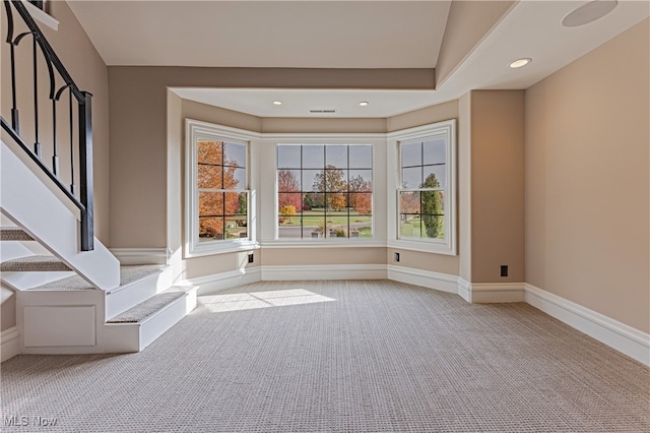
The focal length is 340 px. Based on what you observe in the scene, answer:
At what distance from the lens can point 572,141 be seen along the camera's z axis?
10.1 ft

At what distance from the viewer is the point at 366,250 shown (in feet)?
16.3

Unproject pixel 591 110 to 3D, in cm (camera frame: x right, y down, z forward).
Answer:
(224, -89, 284)

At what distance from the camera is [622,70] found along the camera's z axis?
8.33ft

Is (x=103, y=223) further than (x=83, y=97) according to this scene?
Yes

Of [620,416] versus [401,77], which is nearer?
[620,416]

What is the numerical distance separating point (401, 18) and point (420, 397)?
3271mm

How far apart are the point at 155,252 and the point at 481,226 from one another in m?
3.62

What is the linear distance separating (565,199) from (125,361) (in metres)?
3.95

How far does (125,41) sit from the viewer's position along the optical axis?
137 inches

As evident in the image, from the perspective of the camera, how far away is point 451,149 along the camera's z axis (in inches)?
164

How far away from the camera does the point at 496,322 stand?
10.4 feet

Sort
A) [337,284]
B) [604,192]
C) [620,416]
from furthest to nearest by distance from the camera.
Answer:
1. [337,284]
2. [604,192]
3. [620,416]

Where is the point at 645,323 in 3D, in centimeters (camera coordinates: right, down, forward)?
(226, 76, 238)

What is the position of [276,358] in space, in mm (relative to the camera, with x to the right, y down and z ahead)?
(-351, 1031, 2461)

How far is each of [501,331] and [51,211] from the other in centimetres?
348

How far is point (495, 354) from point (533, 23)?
93.0 inches

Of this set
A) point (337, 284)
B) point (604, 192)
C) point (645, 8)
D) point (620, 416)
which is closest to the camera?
point (620, 416)

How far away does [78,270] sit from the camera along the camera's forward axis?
2.33 m

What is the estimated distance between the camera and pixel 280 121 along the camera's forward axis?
488 cm

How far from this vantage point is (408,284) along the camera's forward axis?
15.4ft

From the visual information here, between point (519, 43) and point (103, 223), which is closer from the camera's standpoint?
point (519, 43)

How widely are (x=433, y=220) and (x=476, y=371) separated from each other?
2.49 metres
